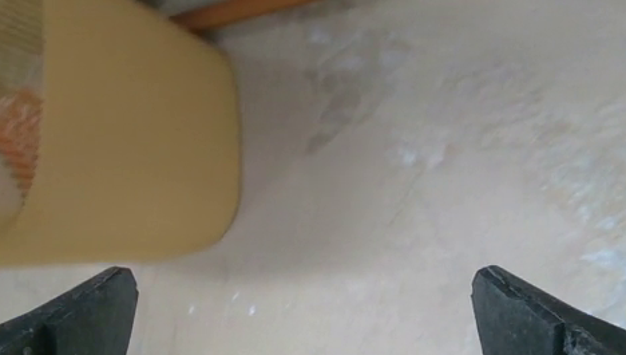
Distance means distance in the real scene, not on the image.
A straight line from the spot at pixel (430, 338) to the spot at pixel (500, 121) would be 15.5 cm long.
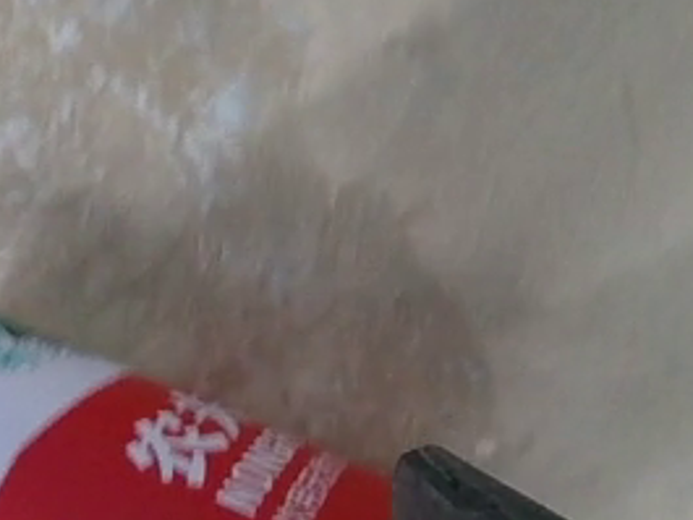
A straight line from the spot at pixel (526, 84) to the spot at pixel (218, 87) would be 4.9 cm long.
